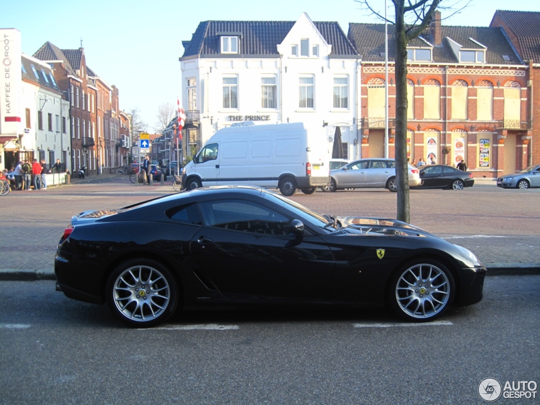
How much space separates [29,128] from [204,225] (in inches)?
1610

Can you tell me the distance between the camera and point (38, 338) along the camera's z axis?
5000 millimetres

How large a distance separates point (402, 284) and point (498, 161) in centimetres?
4080

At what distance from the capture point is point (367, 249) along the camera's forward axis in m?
5.26

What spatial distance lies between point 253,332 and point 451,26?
146 ft

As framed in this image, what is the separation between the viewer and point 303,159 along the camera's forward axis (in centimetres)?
2034

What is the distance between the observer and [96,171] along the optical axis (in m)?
66.8

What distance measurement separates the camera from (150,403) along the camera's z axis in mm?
3605

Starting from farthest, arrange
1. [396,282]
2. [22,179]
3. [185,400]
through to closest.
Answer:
[22,179]
[396,282]
[185,400]

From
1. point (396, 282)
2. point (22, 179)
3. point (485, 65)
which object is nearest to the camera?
point (396, 282)

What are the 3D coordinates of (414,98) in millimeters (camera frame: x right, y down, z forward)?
(10980, -7934, 41750)

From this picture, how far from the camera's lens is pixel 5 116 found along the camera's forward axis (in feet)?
107

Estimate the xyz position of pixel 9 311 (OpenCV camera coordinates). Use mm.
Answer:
(-2786, 1165, 5867)

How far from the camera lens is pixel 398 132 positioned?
29.5ft

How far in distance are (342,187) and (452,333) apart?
19.1m

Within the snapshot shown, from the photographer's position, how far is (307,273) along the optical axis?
5.22 metres

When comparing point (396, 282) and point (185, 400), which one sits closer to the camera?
point (185, 400)

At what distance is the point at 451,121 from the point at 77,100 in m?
36.9

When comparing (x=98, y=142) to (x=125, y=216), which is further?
(x=98, y=142)

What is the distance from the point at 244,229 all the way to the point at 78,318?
1988mm

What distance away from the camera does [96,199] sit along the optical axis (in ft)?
66.8

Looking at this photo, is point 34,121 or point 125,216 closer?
point 125,216

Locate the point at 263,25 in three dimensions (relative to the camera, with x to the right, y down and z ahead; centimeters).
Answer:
(-52, -1331, 4122)
